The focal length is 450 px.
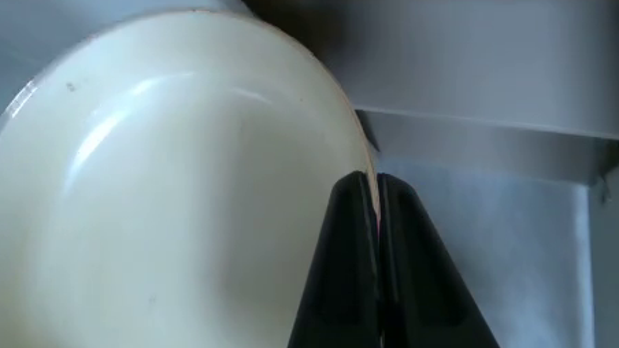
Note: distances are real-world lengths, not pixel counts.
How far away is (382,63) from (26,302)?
0.516 m

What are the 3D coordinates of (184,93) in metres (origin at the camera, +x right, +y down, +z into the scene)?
(-0.044, -0.028, 0.165)

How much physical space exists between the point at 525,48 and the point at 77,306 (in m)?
0.537

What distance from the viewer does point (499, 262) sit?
841 mm

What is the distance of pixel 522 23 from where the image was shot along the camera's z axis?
20.95 inches

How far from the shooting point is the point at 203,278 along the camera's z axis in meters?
0.155

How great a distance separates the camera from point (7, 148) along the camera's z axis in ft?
0.512

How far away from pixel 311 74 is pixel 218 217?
60mm

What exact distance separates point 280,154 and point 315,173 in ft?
0.049

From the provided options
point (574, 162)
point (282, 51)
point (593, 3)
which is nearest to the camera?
point (282, 51)

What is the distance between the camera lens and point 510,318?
81.4 cm

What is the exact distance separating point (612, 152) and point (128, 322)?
67.8cm

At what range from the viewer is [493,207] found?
862 mm

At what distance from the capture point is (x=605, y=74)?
19.00 inches

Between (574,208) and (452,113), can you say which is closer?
(452,113)

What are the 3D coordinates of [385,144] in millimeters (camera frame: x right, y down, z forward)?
(145, -55, 847)

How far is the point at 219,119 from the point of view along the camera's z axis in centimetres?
16.2

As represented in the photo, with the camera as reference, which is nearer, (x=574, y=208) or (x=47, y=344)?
(x=47, y=344)

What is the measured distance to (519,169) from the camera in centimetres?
75.5

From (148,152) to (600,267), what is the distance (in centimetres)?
67.0

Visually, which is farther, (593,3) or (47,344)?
(593,3)

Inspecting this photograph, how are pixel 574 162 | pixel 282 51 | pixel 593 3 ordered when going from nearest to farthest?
pixel 282 51
pixel 593 3
pixel 574 162

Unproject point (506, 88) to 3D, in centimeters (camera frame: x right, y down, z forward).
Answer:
(23.4, -10.2, 52.5)
